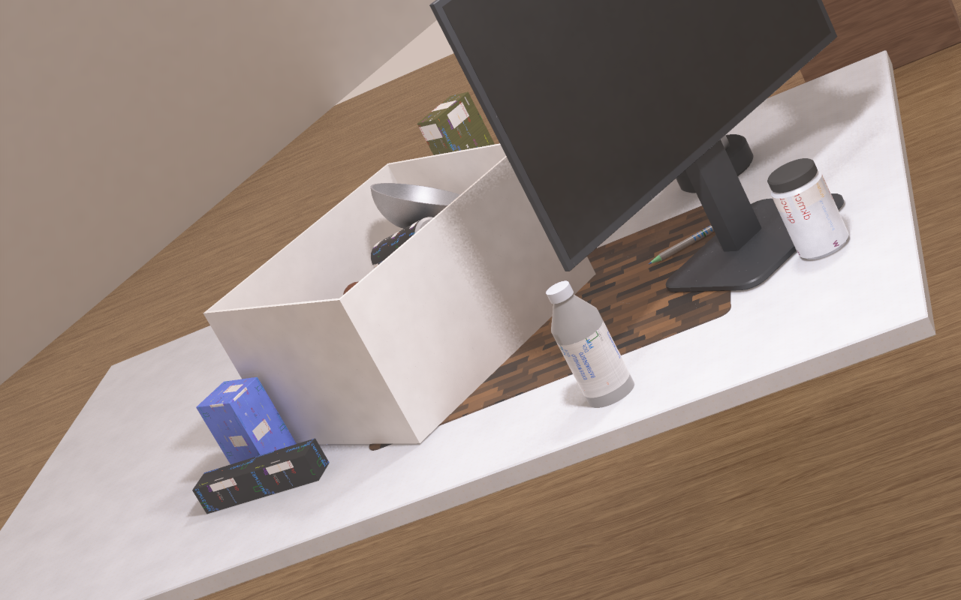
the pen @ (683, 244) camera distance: 262 cm
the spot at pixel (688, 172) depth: 248 cm
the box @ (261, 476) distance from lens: 254 cm
